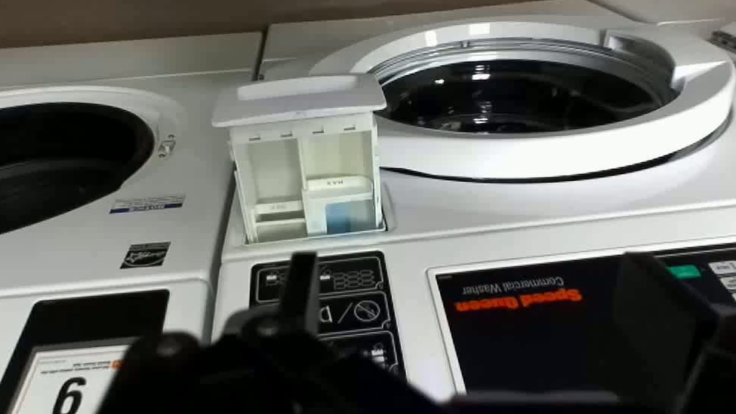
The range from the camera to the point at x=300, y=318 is 12.0 centimetres.
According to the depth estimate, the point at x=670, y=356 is 13.2 centimetres from the camera.
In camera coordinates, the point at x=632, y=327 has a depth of 15.0 centimetres.
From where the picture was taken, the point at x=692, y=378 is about 9.3 centimetres away.
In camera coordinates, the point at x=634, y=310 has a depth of 14.9 centimetres.
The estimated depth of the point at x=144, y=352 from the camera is 10.4 centimetres.
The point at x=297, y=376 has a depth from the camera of 9.5 centimetres.
